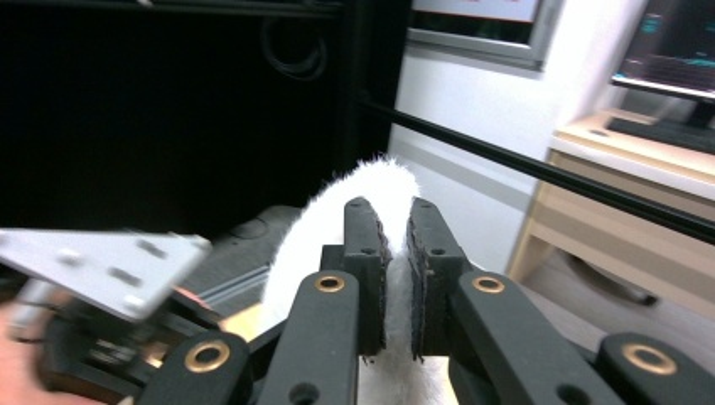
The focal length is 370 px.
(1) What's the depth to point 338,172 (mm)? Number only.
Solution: 1570
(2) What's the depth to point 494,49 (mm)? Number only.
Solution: 1237
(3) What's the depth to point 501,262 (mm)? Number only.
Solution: 1511
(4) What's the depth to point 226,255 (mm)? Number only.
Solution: 1713
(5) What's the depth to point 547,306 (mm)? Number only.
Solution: 1516
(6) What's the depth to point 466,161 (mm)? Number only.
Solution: 1487
